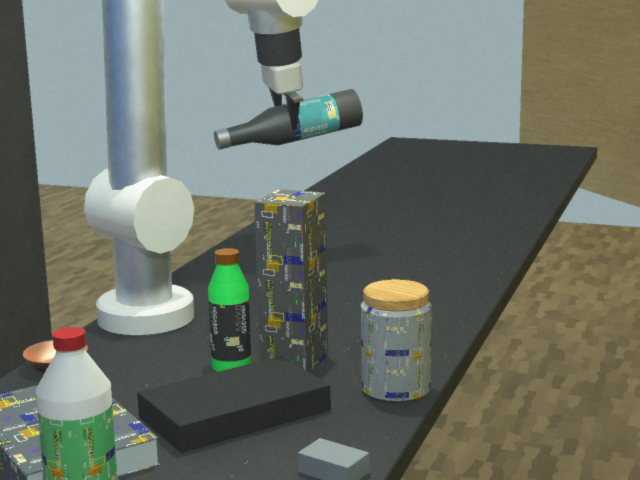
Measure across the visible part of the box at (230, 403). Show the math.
Actual size ≈ 20.3 cm
Edge pixels: (149, 424), (323, 381)
Size in the image = sqrt((323 - 149)^2 + (424 - 381)^2) = 179 px
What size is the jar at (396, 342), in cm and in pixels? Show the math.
Actual size ≈ 14.3 cm
Edge pixels: (396, 280), (396, 402)
Size in the image = 402 - 280 = 122 px
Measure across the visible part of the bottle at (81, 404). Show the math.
Actual size ≈ 6.8 cm
Edge pixels: (37, 407), (111, 402)
Size in the image = sqrt((111 - 37)^2 + (407 - 402)^2) = 74 px
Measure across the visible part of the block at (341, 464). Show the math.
Actual size ≈ 7.4 cm
Edge pixels: (298, 452), (368, 472)
Size in the image = sqrt((368 - 298)^2 + (472 - 452)^2) = 73 px
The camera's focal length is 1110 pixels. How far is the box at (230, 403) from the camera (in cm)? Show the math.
Distance from the camera = focal length * actual size / size in the image = 1110 * 20.3 / 179 = 125.9 cm
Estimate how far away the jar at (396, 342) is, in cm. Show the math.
Distance from the camera = focal length * actual size / size in the image = 1110 * 14.3 / 122 = 130.1 cm
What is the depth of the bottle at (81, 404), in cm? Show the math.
Distance from the camera = focal length * actual size / size in the image = 1110 * 6.8 / 74 = 102.0 cm
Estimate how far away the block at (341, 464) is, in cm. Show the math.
Distance from the camera = focal length * actual size / size in the image = 1110 * 7.4 / 73 = 112.5 cm
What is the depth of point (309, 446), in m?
1.138
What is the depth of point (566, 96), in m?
6.330
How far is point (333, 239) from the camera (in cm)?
197.3
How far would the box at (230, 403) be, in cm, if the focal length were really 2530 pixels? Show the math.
Distance from the camera = focal length * actual size / size in the image = 2530 * 20.3 / 179 = 286.9 cm
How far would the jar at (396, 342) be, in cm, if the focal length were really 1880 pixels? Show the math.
Distance from the camera = focal length * actual size / size in the image = 1880 * 14.3 / 122 = 220.4 cm
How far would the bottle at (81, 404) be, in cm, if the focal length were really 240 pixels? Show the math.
Distance from the camera = focal length * actual size / size in the image = 240 * 6.8 / 74 = 22.1 cm
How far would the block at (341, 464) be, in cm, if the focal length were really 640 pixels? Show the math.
Distance from the camera = focal length * actual size / size in the image = 640 * 7.4 / 73 = 64.9 cm
